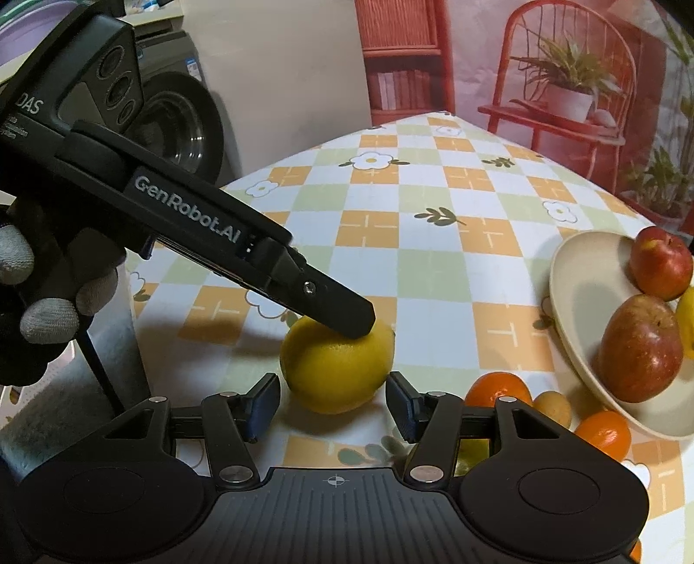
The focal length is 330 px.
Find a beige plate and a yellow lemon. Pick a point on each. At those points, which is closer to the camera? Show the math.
Beige plate: at (589, 283), depth ≈ 20.3 cm
Yellow lemon: at (333, 372), depth ≈ 12.8 cm
Comparison: 12.8 < 20.3
Closer to the camera: yellow lemon
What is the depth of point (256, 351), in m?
0.22
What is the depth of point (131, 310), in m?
0.27
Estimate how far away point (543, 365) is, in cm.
17.5
